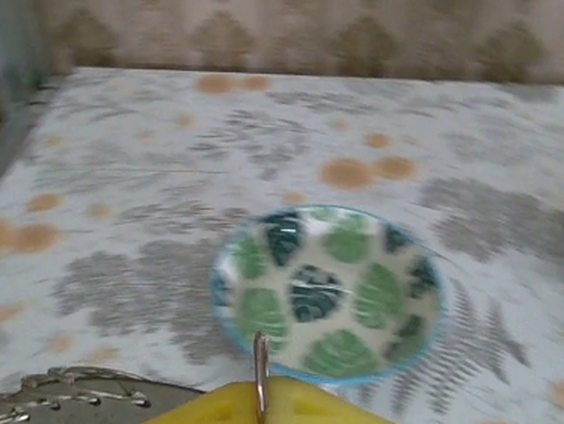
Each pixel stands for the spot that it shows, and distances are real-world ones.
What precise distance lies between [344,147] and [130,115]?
199 millimetres

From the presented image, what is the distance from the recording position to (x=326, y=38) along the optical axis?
1.909ft

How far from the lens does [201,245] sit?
414mm

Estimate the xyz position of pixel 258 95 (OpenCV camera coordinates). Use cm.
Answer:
(-2.3, -11.2, 56.2)

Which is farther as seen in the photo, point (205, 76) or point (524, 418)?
point (205, 76)

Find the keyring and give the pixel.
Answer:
(52,420)

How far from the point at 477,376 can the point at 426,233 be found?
0.381 feet

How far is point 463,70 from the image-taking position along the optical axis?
0.59 m

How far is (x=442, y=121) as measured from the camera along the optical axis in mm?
534

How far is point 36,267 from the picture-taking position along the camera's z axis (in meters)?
0.39

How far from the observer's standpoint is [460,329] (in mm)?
365

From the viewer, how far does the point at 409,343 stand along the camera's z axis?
1.022 feet

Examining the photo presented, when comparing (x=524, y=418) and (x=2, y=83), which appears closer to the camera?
(x=524, y=418)

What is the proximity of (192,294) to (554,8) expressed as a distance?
427 millimetres

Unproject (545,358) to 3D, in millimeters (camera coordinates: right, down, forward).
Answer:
(153, 85, 351)

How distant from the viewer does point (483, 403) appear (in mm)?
329

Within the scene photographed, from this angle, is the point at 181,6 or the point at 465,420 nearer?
the point at 465,420

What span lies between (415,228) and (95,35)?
0.39 m
